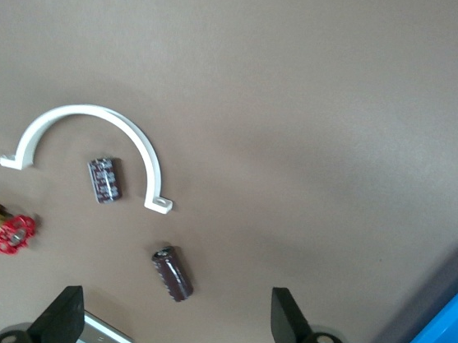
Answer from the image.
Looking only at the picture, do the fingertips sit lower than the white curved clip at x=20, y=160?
Yes.
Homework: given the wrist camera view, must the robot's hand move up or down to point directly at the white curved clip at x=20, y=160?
Move the hand up.
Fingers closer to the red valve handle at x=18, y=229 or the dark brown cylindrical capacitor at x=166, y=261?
It would be the dark brown cylindrical capacitor.
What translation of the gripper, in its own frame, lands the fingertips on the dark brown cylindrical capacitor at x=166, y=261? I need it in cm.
You'd move 2.7 centimeters to the left, 4.7 centimeters down and 20.8 centimeters forward.
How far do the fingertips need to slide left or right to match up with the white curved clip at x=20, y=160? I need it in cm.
My estimate is 18.9 centimeters to the left.
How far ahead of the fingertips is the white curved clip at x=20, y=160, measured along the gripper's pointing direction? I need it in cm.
19.8 centimeters in the pointing direction.
